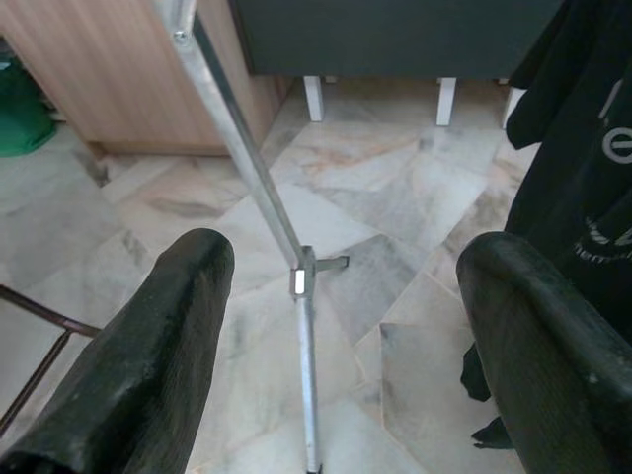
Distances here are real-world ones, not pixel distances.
Could you work out the distance between the spot at pixel <121, 270> and the spot at pixel <468, 163>? No need to be exact. Tell me briefly.
Answer:
Around 96 cm, point to point.
Of the spot at pixel <121, 270> and the spot at pixel <137, 22>, which has the smaller depth? Answer in a sentence.
Answer:
The closer one is the spot at pixel <137, 22>.
Which sits further from the lens, the spot at pixel <355, 215> or the spot at pixel <599, 159>? Answer in a sentence.
Answer:
The more distant is the spot at pixel <355, 215>.
What's the z-distance of the spot at pixel <360, 397> from the camera? No need to be exact. Tell me briefly.
Answer:
74 cm from the camera.
Which is at a greater distance from the camera, the spot at pixel <265, 188> or the spot at pixel <468, 163>? Answer in a sentence.
Answer:
The spot at pixel <468, 163> is the more distant one.
